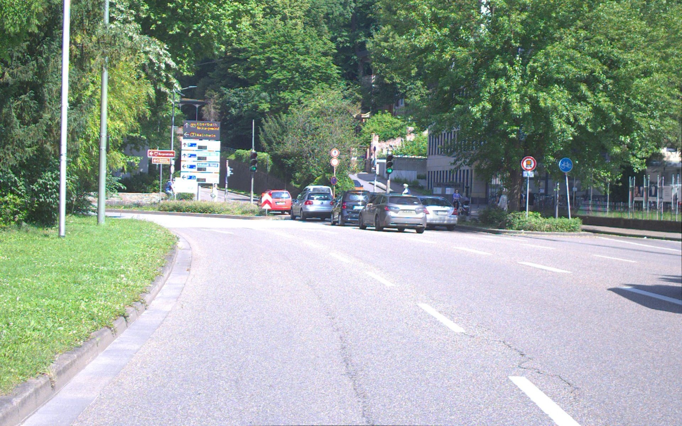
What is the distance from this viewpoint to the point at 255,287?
1818 cm

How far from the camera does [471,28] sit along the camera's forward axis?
51.8 metres

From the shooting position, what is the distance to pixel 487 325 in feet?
43.8

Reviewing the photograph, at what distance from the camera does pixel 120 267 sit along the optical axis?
59.8 ft

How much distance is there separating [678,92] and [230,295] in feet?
125

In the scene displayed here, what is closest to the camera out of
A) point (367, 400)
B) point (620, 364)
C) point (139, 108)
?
point (367, 400)

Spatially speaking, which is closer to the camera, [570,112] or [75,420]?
[75,420]

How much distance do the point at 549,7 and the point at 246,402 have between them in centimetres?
4449

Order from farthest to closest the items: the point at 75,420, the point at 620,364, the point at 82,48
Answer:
the point at 82,48, the point at 620,364, the point at 75,420

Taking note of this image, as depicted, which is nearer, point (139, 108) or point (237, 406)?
point (237, 406)

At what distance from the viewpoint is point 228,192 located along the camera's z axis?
258 ft

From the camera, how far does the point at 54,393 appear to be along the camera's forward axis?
28.2 ft

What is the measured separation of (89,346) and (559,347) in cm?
445

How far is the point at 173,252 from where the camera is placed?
77.6 feet

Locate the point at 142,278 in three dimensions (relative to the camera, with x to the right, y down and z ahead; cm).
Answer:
(-273, 97, 1693)

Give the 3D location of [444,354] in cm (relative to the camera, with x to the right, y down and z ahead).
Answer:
(97, 132, 1110)

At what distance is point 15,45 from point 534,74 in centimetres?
2977

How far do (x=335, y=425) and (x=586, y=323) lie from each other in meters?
6.44

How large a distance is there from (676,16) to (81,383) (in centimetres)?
4666

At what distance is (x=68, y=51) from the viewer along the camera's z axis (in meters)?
29.5

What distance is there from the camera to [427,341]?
12.1 m

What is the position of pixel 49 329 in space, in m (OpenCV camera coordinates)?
(-2.52, 1.05, 10.62)

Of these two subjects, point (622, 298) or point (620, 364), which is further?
point (622, 298)
